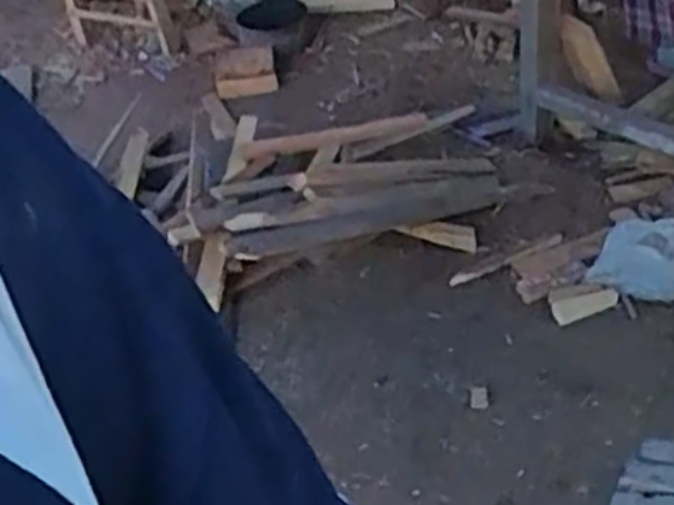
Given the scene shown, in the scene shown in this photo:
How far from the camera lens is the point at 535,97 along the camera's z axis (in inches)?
89.10

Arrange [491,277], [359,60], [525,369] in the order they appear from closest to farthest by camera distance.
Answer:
[525,369] < [491,277] < [359,60]

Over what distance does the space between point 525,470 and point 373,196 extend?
27.94 inches

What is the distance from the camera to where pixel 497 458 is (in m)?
1.47

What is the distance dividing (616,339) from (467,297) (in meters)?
0.31

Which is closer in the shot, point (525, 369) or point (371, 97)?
point (525, 369)

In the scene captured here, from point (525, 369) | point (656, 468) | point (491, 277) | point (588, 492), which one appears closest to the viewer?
point (656, 468)

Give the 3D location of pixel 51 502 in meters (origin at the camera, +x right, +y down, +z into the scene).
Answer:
(-0.059, 0.053, 0.199)

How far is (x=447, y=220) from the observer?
6.174 ft

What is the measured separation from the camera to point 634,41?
8.817 feet

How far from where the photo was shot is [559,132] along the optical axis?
213.9cm

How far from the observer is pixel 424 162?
1997 millimetres

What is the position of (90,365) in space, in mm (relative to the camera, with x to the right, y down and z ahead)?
(-57, 27, 222)

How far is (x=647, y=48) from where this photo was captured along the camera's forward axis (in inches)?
103.90

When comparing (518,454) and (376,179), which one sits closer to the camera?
(518,454)

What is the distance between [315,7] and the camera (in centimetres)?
284.9

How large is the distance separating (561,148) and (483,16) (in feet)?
2.53

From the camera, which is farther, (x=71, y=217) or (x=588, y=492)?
(x=588, y=492)

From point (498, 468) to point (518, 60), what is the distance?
4.265 feet

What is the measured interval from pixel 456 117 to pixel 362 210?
21.04 inches

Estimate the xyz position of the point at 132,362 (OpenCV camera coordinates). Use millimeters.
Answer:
(-49, 27, 231)

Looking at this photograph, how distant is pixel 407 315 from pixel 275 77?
107.4cm

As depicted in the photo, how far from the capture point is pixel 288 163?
2.10m
